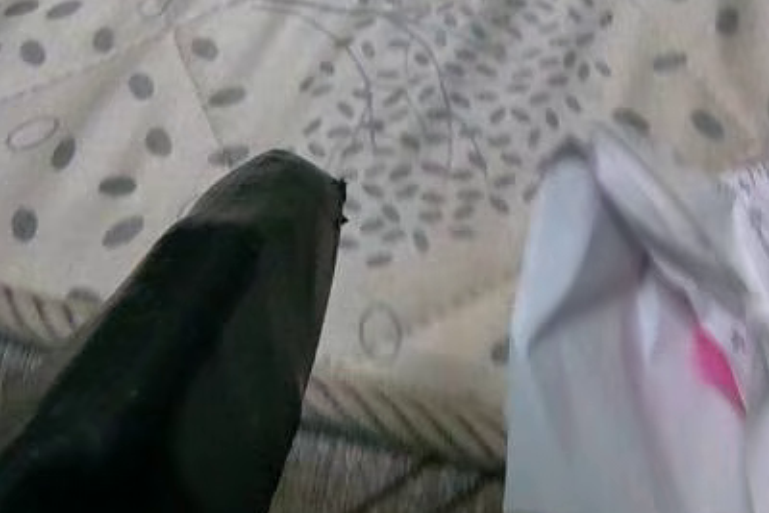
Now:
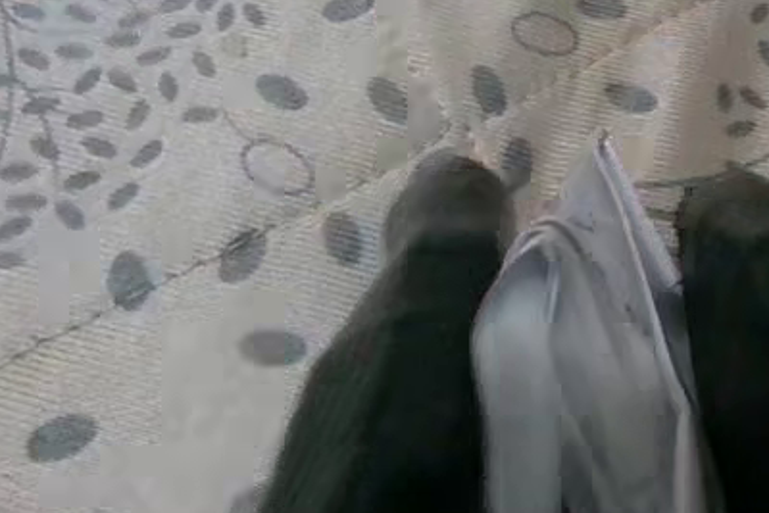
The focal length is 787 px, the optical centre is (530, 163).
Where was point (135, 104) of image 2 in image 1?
[531, 132]
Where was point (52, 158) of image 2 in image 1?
[482, 167]
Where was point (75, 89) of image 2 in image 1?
[491, 121]
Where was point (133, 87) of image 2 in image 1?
[528, 120]
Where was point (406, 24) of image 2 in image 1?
[714, 73]
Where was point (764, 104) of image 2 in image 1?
out of view
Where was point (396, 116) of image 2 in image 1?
[714, 136]
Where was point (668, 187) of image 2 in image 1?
out of view
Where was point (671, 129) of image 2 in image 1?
out of view
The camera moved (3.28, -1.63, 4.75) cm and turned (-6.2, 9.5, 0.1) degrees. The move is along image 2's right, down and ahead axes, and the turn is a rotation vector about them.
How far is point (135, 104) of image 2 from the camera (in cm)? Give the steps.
Match in image 1: (531, 132)
Lens distortion: small
Without the rotation = (531, 132) rotated by (6.2, -9.5, -0.1) degrees = (398, 45)
Shift in x = 398 − 135 = 263 px
Pixels from centre = 398 − 530 = -132 px
Depth = (focal length × move right − pixels from centre × move ahead) / shift = (787 × 3.28 − (-132) × 4.75) / 263 = (2581.36 − (-627)) / 263 = 3208.36 / 263 = 12.2 cm
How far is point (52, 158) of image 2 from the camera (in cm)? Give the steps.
Match in image 1: (482, 167)
Lens distortion: small
Without the rotation = (482, 167) rotated by (6.2, -9.5, -0.1) degrees = (348, 81)
Shift in x = 348 − 52 = 296 px
Pixels from centre = 348 − 530 = -182 px
Depth = (focal length × move right − pixels from centre × move ahead) / shift = (787 × 3.28 − (-182) × 4.75) / 296 = (2581.36 − (-864.5)) / 296 = 3445.86 / 296 = 11.6 cm
